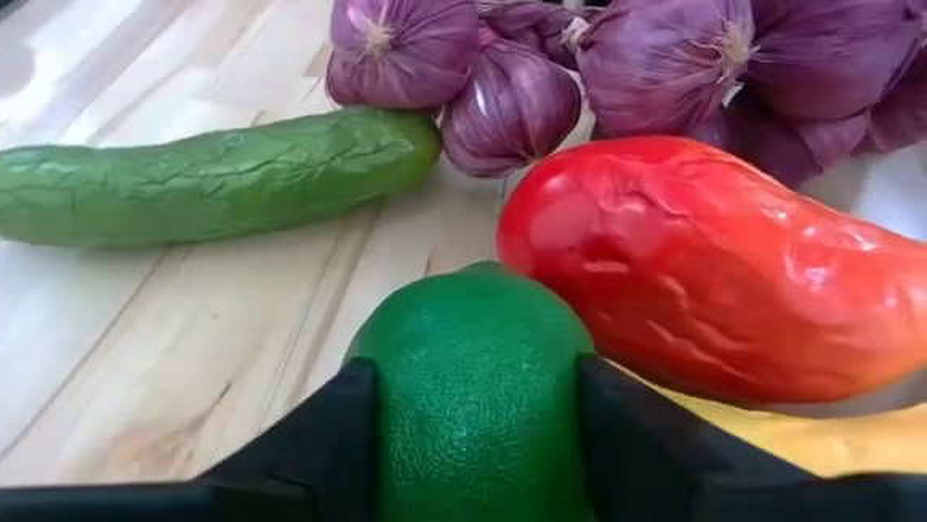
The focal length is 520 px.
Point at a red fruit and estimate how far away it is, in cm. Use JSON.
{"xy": [703, 273], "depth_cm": 12.6}
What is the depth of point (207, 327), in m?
0.16
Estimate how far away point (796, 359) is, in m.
0.12
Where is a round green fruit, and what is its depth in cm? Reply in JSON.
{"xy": [479, 401], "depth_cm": 9.3}
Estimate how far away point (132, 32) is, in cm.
25.0
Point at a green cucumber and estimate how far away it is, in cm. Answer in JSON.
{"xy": [191, 176], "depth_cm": 17.2}
